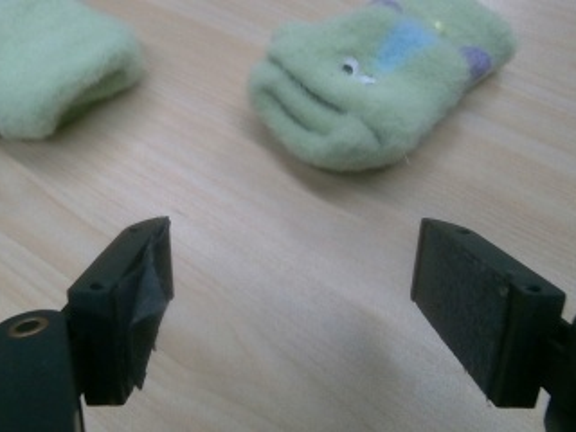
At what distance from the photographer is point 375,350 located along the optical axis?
0.417 feet

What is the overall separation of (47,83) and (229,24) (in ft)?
0.32

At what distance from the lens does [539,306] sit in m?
0.07

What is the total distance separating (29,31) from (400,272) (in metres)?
0.19

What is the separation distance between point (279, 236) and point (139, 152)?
73 millimetres

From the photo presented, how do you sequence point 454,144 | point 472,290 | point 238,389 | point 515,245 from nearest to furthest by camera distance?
1. point 472,290
2. point 238,389
3. point 515,245
4. point 454,144

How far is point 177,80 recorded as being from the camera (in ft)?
0.60

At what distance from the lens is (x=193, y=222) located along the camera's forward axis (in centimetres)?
14.9

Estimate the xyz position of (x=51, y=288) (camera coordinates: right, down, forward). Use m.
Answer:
(-0.087, 0.027, 0.136)

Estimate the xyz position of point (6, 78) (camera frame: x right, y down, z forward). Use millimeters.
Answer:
(-120, -59, 156)

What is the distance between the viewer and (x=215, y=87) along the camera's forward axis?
182mm

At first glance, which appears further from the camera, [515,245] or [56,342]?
[515,245]

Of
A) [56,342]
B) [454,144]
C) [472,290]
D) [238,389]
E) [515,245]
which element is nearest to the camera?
[56,342]

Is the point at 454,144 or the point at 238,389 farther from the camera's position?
the point at 454,144

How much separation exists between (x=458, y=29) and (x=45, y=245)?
19.5 cm

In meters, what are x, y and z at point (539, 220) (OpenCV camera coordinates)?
(0.090, 0.002, 0.148)

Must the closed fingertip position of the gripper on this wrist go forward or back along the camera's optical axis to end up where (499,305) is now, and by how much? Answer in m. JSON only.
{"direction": "back", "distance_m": 0.041}

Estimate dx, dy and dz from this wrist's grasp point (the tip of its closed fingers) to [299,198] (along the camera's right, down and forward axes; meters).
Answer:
(0.005, -0.013, 0.041)

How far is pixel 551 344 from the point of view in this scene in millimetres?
68

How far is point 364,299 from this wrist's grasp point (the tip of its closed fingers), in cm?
4.0

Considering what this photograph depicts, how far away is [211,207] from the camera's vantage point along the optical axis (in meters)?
0.15

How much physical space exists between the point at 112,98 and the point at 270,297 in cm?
12.3

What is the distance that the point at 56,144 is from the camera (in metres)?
0.17

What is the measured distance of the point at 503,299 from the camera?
7.1 centimetres

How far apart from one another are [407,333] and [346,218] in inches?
1.78

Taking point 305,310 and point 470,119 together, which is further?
point 470,119

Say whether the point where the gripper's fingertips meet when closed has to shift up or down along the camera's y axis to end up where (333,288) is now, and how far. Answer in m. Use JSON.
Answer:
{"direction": "down", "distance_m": 0.019}
